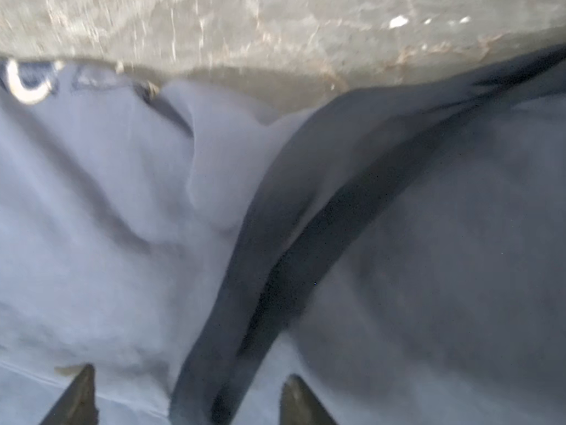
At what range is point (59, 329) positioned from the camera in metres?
0.16

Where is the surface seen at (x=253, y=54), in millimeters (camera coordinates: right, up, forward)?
(-15, 73, 179)

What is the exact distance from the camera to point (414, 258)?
0.17 m

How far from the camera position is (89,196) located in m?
0.17

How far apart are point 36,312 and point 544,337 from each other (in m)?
0.21

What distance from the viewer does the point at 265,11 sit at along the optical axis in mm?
181

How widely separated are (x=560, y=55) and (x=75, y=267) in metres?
0.22

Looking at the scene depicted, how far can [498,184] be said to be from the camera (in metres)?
0.17

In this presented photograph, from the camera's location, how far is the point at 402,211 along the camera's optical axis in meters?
0.17

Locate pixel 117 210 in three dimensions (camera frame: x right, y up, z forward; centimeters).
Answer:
(-7.9, 0.0, 16.4)

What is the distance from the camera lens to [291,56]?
17.9 centimetres

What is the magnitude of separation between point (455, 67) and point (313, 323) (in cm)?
11.9

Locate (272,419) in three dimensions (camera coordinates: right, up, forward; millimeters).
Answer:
(-7, -80, 164)

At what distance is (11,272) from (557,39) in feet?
0.87

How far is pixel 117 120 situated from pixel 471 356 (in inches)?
6.92

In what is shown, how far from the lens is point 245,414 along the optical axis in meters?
0.16

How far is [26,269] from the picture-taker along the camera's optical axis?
0.540 ft

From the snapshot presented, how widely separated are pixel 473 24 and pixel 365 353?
139 mm
